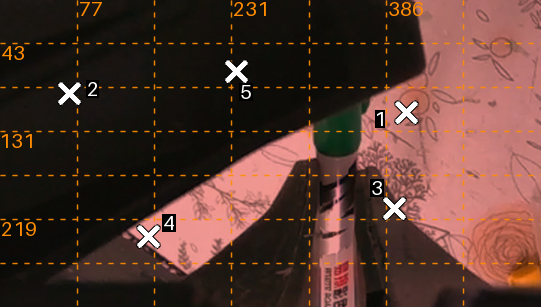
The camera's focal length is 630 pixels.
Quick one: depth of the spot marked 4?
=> approx. 328 mm
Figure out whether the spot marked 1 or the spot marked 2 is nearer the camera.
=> the spot marked 2
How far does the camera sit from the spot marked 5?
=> approx. 84 mm
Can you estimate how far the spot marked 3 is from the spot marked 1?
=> approx. 155 mm
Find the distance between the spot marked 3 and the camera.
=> approx. 112 mm
